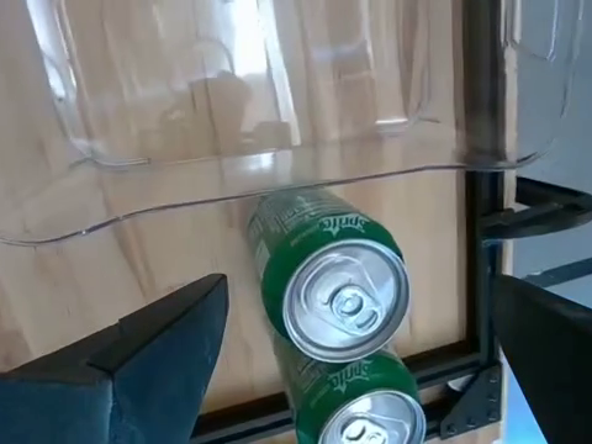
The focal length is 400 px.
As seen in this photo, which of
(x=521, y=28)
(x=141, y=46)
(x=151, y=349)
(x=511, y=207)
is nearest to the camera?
(x=151, y=349)

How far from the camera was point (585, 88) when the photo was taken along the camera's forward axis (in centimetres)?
125.4

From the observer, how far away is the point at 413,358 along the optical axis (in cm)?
32.1

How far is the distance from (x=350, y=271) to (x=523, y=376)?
2.92 inches

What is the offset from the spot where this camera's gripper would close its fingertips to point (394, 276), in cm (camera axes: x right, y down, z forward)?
(2.1, 0.2, 5.0)

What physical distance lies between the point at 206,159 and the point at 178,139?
20 millimetres

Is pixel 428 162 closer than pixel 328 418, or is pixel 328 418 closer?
pixel 328 418

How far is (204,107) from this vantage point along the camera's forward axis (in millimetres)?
241

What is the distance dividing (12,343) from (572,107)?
1.56 metres

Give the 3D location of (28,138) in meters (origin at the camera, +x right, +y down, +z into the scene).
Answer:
(-0.146, -0.046, 0.227)

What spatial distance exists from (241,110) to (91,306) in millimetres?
154

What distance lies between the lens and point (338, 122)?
260 mm

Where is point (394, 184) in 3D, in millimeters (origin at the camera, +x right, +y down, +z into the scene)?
(70, -27, 279)

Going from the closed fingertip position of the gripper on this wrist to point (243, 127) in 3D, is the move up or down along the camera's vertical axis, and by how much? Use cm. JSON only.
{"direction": "up", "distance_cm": 7.8}

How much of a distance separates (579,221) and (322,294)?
8.87 inches

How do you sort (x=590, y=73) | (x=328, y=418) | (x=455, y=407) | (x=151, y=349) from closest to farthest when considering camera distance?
(x=151, y=349) < (x=328, y=418) < (x=455, y=407) < (x=590, y=73)

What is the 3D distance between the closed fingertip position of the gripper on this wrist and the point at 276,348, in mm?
149

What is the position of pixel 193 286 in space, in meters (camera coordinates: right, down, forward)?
(-0.024, 0.015, 0.096)

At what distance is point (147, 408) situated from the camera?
0.224ft

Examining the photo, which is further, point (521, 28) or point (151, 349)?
point (521, 28)

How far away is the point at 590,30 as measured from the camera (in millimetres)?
1205

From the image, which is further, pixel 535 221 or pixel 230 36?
pixel 535 221

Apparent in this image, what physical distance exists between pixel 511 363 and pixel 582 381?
0.077ft

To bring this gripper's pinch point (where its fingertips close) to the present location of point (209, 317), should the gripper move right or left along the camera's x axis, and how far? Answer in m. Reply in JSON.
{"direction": "left", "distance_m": 0.038}

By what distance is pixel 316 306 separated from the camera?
0.15m

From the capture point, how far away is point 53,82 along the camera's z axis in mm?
223

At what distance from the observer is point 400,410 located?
0.18m
